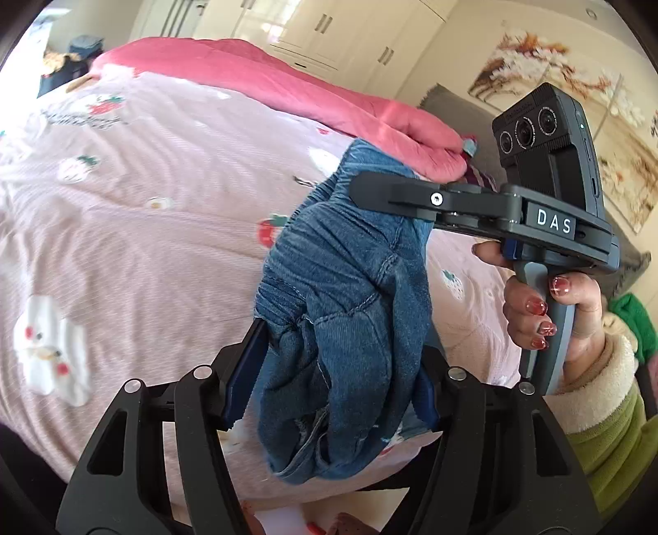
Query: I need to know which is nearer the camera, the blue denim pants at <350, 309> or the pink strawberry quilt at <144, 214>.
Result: blue denim pants
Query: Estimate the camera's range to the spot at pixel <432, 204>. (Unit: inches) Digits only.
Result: 4.2
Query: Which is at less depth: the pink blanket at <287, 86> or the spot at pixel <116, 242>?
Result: spot at pixel <116, 242>
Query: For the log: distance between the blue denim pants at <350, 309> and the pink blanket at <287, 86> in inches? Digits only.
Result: 29.5
